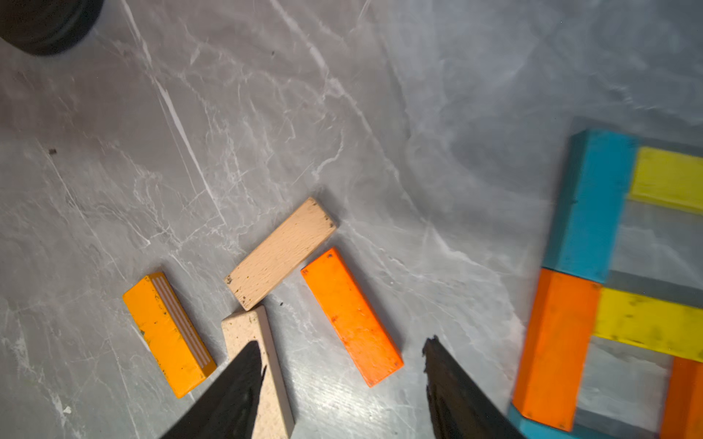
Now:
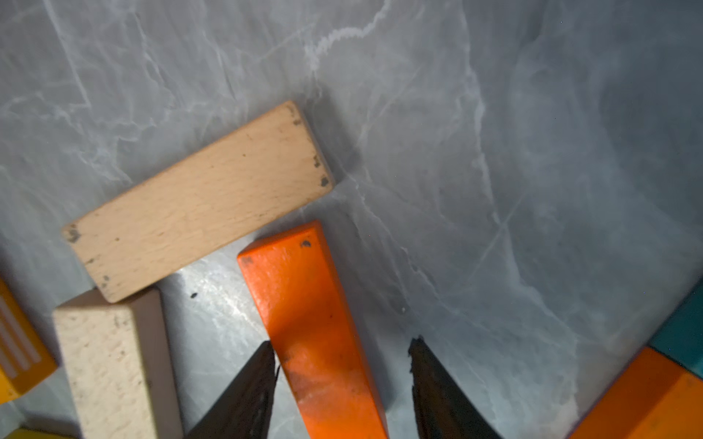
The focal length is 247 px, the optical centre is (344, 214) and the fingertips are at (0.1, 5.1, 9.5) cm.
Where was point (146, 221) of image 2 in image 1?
[259, 265]
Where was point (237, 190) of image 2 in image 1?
[295, 239]
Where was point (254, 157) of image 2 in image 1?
[300, 223]
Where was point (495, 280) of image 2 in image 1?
[435, 252]
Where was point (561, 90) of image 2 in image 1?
[430, 153]
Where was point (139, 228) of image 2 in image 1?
[256, 269]
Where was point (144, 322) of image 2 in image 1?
[261, 319]
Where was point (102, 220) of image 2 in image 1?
[240, 270]
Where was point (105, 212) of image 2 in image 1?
[241, 265]
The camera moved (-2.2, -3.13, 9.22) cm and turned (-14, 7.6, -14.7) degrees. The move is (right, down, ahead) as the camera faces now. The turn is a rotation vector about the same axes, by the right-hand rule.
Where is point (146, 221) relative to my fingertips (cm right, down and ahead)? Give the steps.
Same point in image 1: (259, 265)
Lens distortion: small
With the camera's turn undone = (259, 265) rotated by (14, -7.6, 14.7) degrees = (219, 177)
Shift in x = 219 - 146 = 73 px
Pixels from centre = 219 - 344 = -125 px
Depth = (focal length × move right - pixels from centre × move ahead) / shift = (247 × (-2.2) - (-125) × 9.22) / 73 = (-543.4 - (-1152.5)) / 73 = 609.1 / 73 = 8.3 cm
Right of the camera = (x - centre x) × depth / focal length = (146 - 344) × 8.3 / 247 = -6.7 cm
Down from the camera = (y - centre y) × depth / focal length = (221 - 214) × 8.3 / 247 = 0.2 cm
Offset = (right, down, depth) - fingertips = (-6.7, 0.2, 8.3) - (0.1, 5.1, 9.5) = (-6.8, -4.9, -1.2) cm
Between the fingers? no
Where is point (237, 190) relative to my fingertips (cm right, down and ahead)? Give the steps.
Same point in image 1: (295, 239)
Lens distortion: small, but non-square pixels can throw off triangulation
Depth by eye ≈ 8.2 cm
Right of the camera = (x - centre x) × depth / focal length = (237 - 344) × 8.2 / 247 = -3.6 cm
Down from the camera = (y - centre y) × depth / focal length = (190 - 214) × 8.2 / 247 = -0.8 cm
Offset = (right, down, depth) - fingertips = (-3.6, -0.8, 8.2) - (0.1, 5.1, 9.5) = (-3.7, -5.9, -1.3) cm
Between the fingers? no
